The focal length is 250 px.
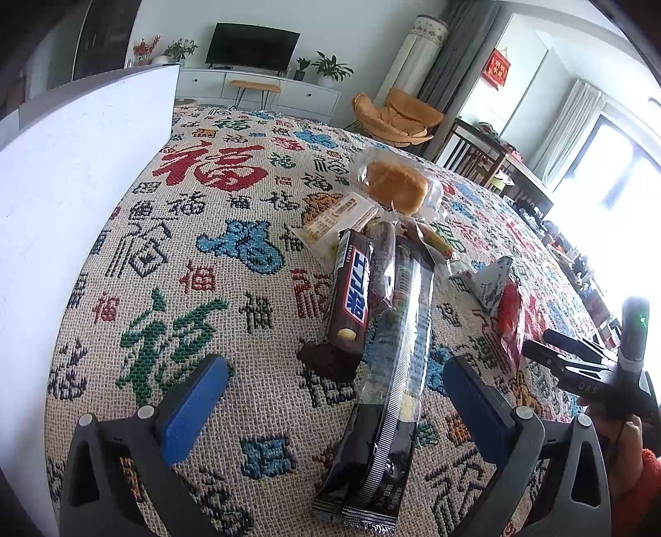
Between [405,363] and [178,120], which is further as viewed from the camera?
[178,120]

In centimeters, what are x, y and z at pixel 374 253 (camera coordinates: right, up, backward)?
(2.9, 2.3, -18.7)

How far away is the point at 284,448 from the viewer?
95 mm

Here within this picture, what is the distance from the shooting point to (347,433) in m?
0.104

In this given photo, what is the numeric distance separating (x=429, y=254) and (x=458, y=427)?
14.8 cm

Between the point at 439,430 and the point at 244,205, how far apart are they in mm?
213

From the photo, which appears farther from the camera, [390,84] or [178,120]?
[390,84]

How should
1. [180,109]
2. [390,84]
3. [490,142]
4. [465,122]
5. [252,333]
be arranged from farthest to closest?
[390,84] → [465,122] → [490,142] → [180,109] → [252,333]

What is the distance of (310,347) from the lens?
4.92 inches

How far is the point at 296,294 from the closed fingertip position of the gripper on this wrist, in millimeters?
44

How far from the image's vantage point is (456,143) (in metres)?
1.949

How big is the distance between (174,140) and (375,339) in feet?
1.052

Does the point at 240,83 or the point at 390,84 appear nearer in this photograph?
the point at 240,83

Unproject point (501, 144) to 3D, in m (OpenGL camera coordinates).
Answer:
(1.708, 1.434, -1.895)

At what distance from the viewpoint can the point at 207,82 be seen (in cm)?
163.0

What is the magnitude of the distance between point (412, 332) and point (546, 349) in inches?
6.50

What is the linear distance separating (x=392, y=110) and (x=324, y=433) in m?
2.545

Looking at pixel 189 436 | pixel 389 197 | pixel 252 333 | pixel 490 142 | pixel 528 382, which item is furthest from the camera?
pixel 490 142

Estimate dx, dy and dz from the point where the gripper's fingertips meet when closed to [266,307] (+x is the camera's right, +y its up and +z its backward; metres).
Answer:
(-0.038, 0.022, -0.010)

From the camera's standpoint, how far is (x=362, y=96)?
1661mm

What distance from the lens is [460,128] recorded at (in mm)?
1888

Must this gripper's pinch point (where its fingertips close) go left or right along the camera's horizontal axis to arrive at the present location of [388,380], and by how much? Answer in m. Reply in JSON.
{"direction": "right", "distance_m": 0.027}

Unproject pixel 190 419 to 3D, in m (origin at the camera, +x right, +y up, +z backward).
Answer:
(-0.049, -0.046, -0.068)

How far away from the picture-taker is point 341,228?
0.623ft

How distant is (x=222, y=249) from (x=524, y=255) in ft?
1.706

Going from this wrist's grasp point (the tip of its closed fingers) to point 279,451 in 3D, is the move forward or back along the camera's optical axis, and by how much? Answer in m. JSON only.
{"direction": "back", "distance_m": 0.037}

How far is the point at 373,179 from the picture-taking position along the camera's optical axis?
246 mm
